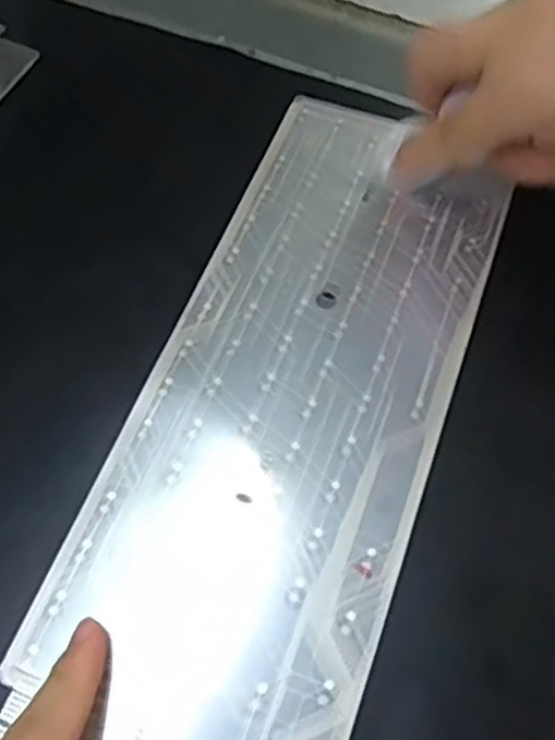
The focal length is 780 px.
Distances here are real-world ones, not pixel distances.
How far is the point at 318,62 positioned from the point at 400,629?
0.905ft

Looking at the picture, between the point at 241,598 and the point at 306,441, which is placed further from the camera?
the point at 306,441

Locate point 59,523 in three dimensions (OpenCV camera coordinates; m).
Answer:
(-0.077, 0.054, 0.275)

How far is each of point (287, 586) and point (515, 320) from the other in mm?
145

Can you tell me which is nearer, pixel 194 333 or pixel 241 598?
pixel 241 598

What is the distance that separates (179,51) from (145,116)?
2.01 inches

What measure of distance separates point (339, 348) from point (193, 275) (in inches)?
2.73

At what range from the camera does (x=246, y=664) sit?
252mm

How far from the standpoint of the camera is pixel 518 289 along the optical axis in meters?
0.327

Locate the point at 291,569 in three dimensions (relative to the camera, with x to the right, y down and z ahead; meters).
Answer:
(0.005, 0.068, 0.267)

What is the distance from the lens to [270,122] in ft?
1.212

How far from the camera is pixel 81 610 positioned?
261mm

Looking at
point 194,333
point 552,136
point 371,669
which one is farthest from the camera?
point 194,333

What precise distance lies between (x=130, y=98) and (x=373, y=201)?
0.132 meters

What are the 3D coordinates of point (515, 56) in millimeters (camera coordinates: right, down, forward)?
(86, -113, 278)

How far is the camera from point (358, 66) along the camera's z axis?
38.8 centimetres

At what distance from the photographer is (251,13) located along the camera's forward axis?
16.26 inches

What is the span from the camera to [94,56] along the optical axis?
39.3cm

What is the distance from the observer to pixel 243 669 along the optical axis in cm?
25.2

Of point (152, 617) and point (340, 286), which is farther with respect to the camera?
point (340, 286)

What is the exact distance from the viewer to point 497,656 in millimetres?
250

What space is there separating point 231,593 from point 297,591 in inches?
0.87

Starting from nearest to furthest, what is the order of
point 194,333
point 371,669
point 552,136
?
point 371,669
point 552,136
point 194,333
